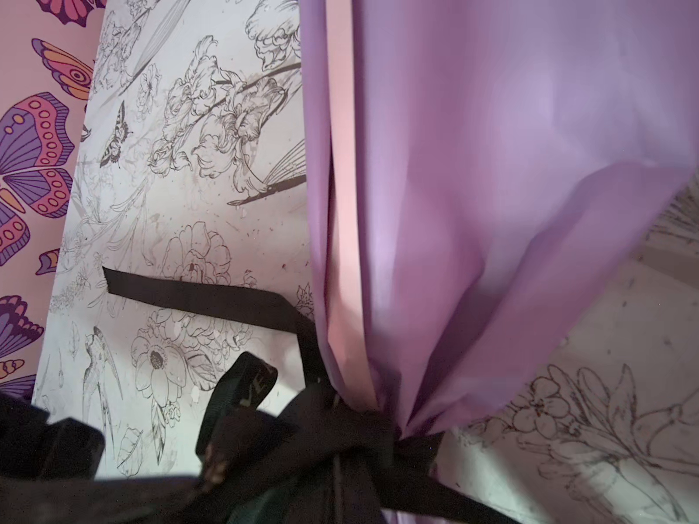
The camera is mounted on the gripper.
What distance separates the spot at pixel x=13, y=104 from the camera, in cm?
The depth is 40.9 centimeters.
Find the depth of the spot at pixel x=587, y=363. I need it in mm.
Around 122 millimeters.
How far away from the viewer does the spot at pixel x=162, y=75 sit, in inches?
It's roughly 12.5 inches from the lens.
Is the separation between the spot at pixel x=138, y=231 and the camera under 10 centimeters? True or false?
False
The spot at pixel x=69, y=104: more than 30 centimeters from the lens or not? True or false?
True
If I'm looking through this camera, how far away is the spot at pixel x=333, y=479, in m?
About 0.066 meters from the camera.
